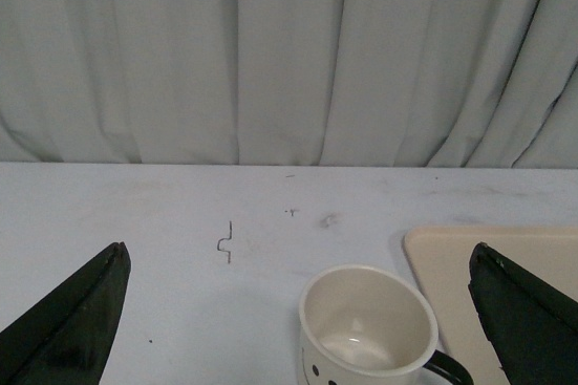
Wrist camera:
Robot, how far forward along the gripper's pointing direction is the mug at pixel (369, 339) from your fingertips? about 6.5 in
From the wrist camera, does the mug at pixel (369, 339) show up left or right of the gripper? right
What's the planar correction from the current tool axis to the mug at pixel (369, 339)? right 3.8 in and down 10.1 in
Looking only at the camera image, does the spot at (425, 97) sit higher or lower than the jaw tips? higher
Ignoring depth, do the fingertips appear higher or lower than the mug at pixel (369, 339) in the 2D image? higher
